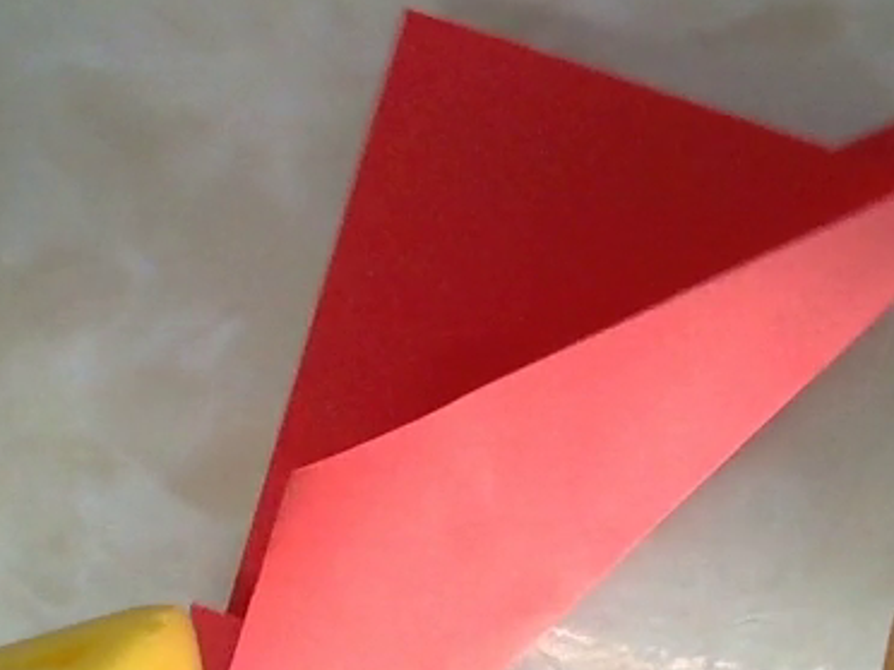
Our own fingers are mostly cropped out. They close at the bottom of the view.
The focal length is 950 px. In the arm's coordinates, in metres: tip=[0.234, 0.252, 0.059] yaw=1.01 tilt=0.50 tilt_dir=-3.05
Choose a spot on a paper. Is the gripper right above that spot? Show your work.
Paper: pixel (594, 274)
Spot straight below the gripper: (644, 520)
Error right in the image: about -0.008 m
Error up in the image: about 0.037 m
Image right, in the arm's axes = (cos(yaw), sin(yaw)) = (cos(1.01), sin(1.01)) = (0.532, 0.847)
Image up, in the arm's axes = (-sin(yaw), cos(yaw)) = (-0.847, 0.532)
Move = error right * image right + error up * image up = -0.008 * (0.532, 0.847) + 0.037 * (-0.847, 0.532) = (-0.036, 0.013) m
Target = tip + move = (0.234, 0.252) + (-0.036, 0.013) = (0.198, 0.265) m
Distance to move = sqrt((-0.036)^2 + 0.013^2) = 0.038 m
Lined up (within 0.02 m)? 0.038 >= 0.02, so no
